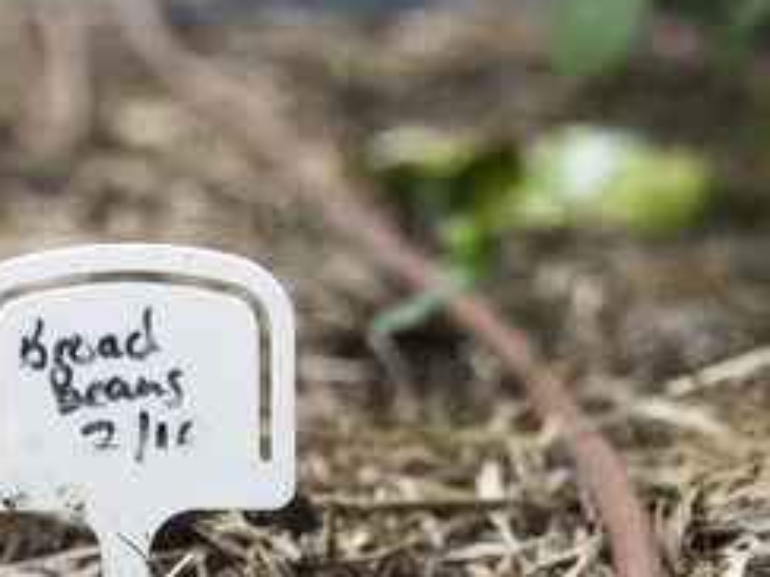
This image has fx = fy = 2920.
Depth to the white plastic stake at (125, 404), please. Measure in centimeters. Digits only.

53.4

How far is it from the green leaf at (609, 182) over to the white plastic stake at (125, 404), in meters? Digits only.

0.360

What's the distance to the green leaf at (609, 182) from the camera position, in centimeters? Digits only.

85.8

